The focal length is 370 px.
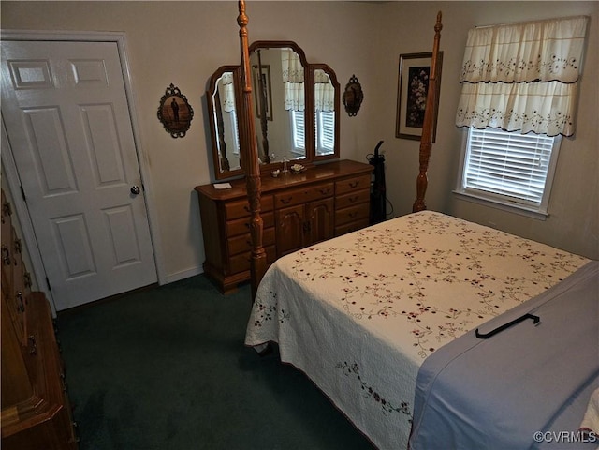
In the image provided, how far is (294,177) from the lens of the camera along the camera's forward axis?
3.48 meters

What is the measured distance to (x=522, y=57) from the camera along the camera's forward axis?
9.04ft

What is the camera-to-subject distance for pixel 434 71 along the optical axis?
2727 millimetres

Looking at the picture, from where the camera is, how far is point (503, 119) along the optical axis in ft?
9.78

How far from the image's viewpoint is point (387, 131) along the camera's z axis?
13.7 feet

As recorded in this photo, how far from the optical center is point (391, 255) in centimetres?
214

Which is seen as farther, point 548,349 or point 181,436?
point 181,436

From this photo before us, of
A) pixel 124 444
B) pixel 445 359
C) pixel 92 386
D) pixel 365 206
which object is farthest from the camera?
pixel 365 206

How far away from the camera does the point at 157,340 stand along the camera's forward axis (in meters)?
2.61

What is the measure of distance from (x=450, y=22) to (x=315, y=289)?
2850mm

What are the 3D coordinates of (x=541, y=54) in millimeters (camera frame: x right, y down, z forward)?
(1738, -1220, 2656)

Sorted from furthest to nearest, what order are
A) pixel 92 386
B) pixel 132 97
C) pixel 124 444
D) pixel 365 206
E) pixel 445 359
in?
pixel 365 206, pixel 132 97, pixel 92 386, pixel 124 444, pixel 445 359

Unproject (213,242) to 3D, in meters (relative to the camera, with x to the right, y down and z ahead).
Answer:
(-0.75, 0.15, 3.23)

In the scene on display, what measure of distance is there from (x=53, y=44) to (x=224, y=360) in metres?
2.37

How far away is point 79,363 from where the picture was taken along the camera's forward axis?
241 cm

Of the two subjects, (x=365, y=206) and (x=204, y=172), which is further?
(x=365, y=206)

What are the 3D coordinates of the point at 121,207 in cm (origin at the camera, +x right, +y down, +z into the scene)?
(-145, -14, 300)

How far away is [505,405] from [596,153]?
231 centimetres

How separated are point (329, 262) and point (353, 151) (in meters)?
2.48

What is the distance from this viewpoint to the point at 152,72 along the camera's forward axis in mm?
2824

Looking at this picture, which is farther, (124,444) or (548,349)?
(124,444)

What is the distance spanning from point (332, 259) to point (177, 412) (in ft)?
3.94

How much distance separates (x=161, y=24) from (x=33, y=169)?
1395 mm
